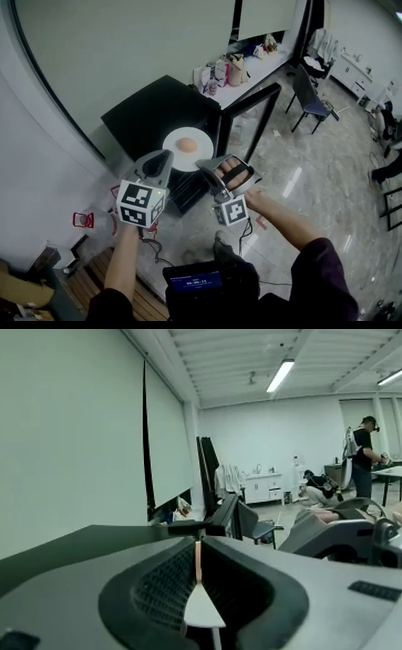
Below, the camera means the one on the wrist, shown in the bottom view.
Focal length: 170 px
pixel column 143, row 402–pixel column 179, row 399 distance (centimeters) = 168
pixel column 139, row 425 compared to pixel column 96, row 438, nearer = pixel column 96, row 438
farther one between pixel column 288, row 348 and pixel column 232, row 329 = pixel column 288, row 348
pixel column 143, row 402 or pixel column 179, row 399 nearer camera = pixel column 143, row 402
